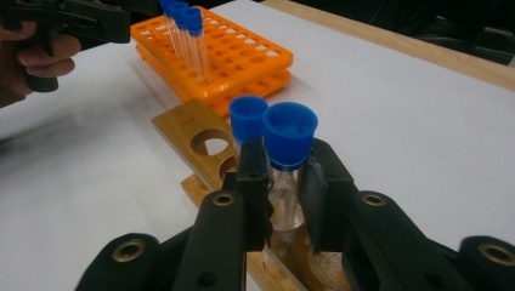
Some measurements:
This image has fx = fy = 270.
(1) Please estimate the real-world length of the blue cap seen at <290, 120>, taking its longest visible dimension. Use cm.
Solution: approximately 2 centimetres
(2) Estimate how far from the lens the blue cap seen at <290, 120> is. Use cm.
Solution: approximately 8 centimetres
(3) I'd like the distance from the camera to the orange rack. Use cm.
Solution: approximately 29 centimetres
